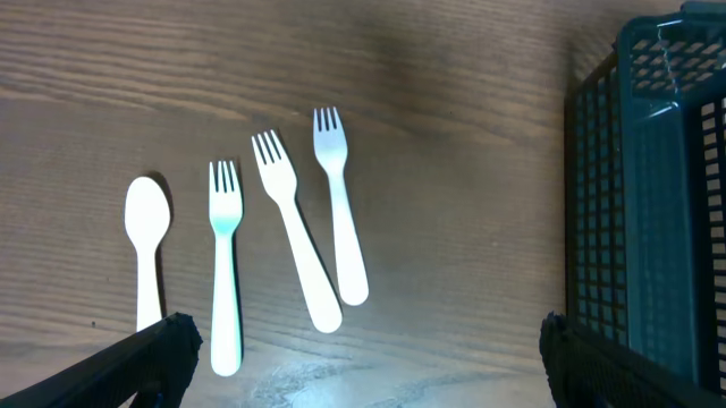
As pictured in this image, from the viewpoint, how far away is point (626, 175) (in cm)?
21.6

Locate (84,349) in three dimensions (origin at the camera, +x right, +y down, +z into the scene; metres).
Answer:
(-0.212, 0.109, 0.274)

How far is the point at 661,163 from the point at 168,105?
1.349 feet

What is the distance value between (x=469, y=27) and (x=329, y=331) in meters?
0.279

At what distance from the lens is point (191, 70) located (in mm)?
304

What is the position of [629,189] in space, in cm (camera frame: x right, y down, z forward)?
(15.4, -0.9, 21.4)

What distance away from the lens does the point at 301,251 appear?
28.6 cm

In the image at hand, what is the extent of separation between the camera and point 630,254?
0.209m

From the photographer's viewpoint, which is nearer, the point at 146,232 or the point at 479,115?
the point at 146,232

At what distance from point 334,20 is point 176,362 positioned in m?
0.300

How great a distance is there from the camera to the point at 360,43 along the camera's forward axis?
1.025ft

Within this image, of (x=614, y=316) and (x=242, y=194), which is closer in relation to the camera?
(x=614, y=316)

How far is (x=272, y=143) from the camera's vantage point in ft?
0.973

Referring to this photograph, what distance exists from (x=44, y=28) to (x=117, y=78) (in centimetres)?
7.6

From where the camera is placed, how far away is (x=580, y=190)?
280 millimetres

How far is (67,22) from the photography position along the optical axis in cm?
30.6

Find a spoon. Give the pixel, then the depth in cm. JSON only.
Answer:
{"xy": [149, 245], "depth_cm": 28.1}

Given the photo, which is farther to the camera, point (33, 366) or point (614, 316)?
point (33, 366)
